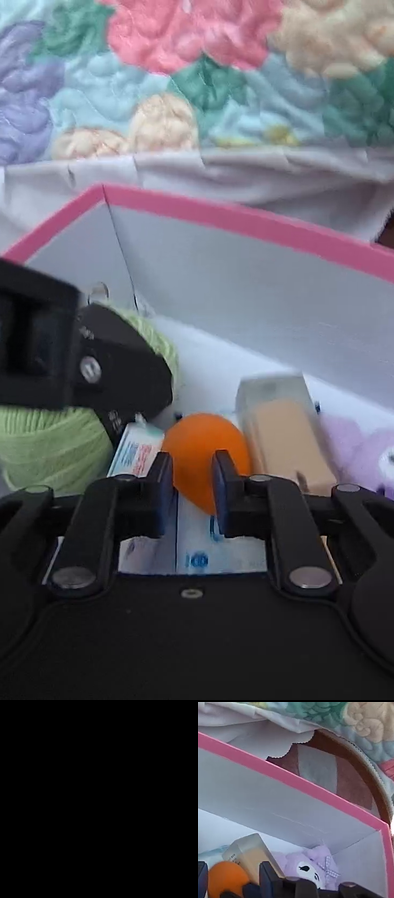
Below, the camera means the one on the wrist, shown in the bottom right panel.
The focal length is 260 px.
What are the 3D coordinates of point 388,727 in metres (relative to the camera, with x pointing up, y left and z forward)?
(0.068, -0.092, 0.231)

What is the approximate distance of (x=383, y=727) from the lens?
0.764 feet

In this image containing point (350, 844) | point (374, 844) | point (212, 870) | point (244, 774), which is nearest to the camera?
point (212, 870)

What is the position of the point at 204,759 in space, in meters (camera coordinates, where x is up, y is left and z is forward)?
(0.037, 0.081, 0.217)

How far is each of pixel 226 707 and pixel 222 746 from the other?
2.34 inches

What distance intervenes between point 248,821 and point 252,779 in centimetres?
7.3

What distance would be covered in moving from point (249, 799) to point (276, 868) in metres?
0.076

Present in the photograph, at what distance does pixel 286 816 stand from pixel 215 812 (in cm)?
8.2

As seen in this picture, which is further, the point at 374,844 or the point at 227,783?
the point at 374,844

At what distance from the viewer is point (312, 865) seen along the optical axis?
287mm

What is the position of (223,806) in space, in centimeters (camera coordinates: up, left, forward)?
(-0.7, 7.8, 27.2)

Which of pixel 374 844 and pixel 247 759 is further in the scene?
pixel 374 844

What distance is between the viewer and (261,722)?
28.9 centimetres

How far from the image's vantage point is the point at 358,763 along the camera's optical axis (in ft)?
0.971

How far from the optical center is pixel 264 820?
0.290m

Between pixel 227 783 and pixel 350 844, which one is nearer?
pixel 227 783

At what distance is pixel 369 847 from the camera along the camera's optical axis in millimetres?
301

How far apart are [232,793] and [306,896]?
18.3 centimetres

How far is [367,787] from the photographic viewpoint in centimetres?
31.2

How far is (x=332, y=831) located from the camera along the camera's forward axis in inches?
11.89

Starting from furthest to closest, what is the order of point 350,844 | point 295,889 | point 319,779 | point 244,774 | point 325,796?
point 319,779, point 350,844, point 325,796, point 244,774, point 295,889

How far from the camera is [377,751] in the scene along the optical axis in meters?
0.268

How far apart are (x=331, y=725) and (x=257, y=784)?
9.8cm
